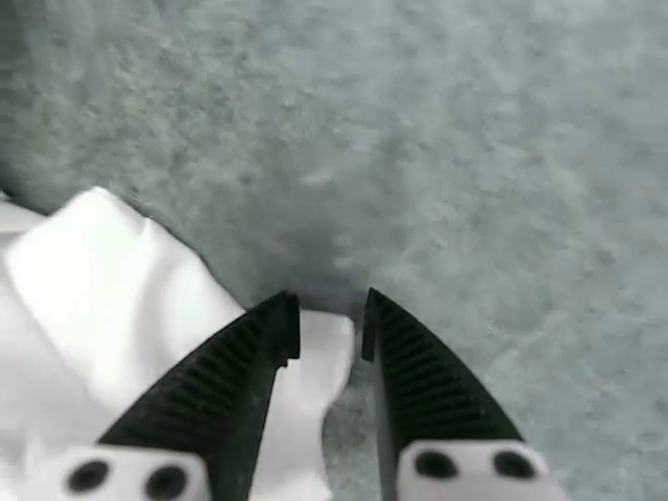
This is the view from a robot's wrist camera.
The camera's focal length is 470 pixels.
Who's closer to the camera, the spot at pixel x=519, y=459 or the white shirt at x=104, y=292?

The spot at pixel x=519, y=459

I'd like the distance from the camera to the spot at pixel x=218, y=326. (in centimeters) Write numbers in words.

Thirteen centimetres

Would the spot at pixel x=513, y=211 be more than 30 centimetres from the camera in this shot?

No

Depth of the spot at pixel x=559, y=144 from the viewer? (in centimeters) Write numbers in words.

Eleven centimetres

